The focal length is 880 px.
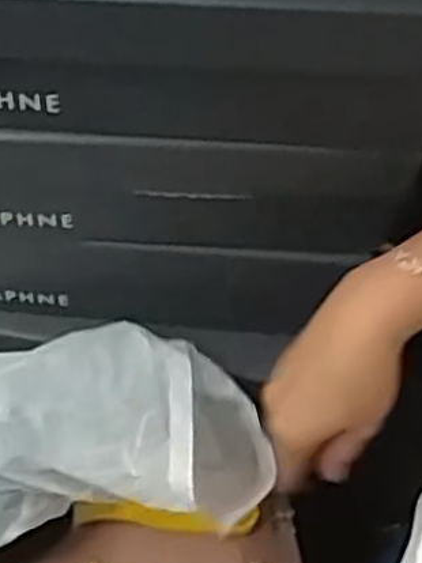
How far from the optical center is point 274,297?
0.62m

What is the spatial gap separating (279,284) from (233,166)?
11.8 centimetres

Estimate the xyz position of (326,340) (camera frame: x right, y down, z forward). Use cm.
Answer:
(6.2, 3.2, 48.9)

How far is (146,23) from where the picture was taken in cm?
43.8

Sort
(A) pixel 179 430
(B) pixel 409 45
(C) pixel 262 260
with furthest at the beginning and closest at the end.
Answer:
(C) pixel 262 260 → (A) pixel 179 430 → (B) pixel 409 45

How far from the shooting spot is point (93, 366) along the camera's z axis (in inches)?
21.56

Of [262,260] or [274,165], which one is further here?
[262,260]

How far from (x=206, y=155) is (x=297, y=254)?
0.11 metres

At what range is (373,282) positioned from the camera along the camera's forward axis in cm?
48.6

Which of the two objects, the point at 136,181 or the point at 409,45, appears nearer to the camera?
the point at 409,45

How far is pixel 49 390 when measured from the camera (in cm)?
54.6

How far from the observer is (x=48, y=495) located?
55.1cm

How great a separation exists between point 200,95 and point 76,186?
10.7 centimetres

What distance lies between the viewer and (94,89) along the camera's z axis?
47.4 cm

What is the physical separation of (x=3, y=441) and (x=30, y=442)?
0.061 feet

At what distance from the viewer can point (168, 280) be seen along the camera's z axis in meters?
0.61

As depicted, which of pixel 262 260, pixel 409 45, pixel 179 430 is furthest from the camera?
pixel 262 260

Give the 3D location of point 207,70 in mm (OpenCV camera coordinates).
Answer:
(-2, -109, 457)

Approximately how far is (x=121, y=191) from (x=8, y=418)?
156mm

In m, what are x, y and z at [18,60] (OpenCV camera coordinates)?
(-0.102, -0.117, 0.460)

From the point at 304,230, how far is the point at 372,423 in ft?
0.43

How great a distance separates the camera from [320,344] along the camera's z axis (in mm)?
490

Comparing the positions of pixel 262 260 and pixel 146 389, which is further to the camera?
pixel 262 260
